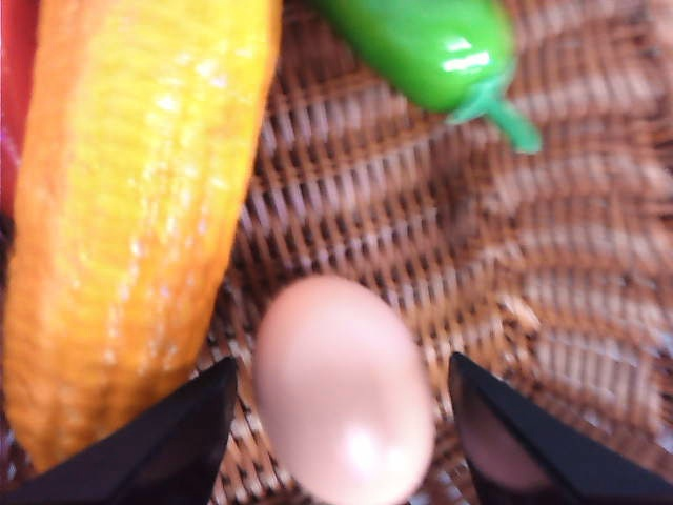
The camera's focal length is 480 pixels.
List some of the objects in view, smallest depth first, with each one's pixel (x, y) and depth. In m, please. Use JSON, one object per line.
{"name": "yellow corn cob", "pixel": [144, 117], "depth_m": 0.089}
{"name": "red object", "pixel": [5, 117], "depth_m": 0.104}
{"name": "brown egg", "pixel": [343, 391], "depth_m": 0.109}
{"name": "green pepper", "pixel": [456, 58], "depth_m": 0.114}
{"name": "brown wicker basket", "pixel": [551, 269], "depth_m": 0.149}

